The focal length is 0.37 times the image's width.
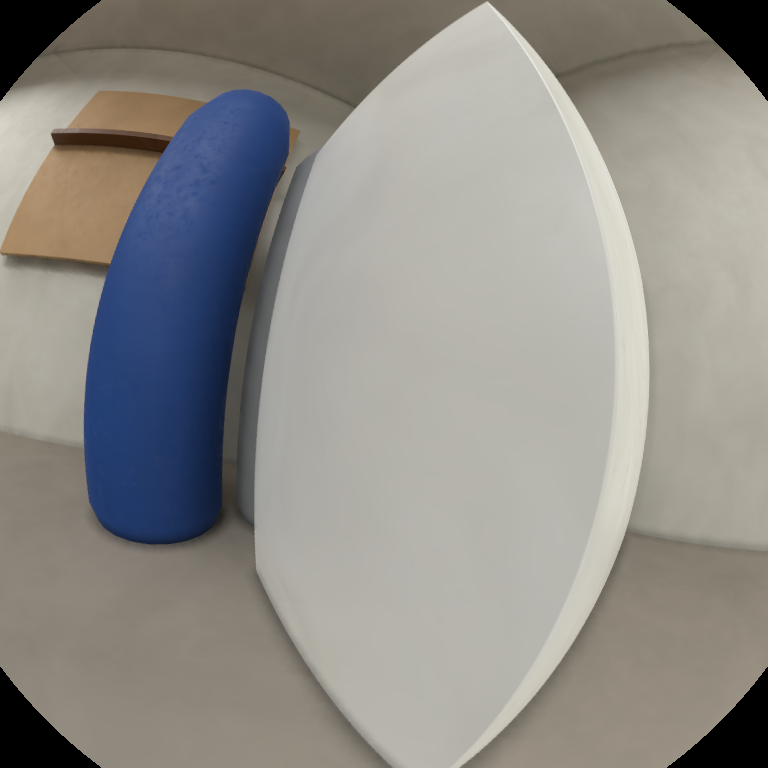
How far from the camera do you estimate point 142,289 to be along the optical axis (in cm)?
48.3

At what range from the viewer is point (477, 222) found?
0.530 feet

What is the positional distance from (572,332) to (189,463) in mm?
789

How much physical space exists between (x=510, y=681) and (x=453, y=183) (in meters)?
0.341

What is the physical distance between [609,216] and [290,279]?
50.7 centimetres

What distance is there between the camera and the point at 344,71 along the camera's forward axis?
1.309m

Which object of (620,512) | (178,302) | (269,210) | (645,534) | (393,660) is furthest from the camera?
(269,210)

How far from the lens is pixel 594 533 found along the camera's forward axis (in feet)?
0.297

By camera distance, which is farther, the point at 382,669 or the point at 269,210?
the point at 269,210

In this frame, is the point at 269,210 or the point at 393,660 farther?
the point at 269,210

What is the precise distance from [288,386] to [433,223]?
0.312 metres

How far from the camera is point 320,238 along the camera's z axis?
0.403 m

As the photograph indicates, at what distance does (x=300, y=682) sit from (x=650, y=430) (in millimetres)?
1349

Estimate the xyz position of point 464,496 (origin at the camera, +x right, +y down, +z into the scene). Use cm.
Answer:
(4.5, 6.3, 14.9)

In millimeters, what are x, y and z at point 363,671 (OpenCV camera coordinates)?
(-21, 298, 190)

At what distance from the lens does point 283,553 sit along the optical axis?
383 millimetres

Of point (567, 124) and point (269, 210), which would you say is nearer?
point (567, 124)

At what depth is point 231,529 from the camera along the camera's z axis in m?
0.720

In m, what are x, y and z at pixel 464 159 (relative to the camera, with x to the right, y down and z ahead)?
(0.064, -0.178, 0.173)

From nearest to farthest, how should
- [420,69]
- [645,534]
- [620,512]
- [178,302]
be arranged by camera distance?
[620,512], [420,69], [178,302], [645,534]

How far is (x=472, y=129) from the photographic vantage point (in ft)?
0.545

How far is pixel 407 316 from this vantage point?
209 mm

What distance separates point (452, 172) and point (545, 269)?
130 mm
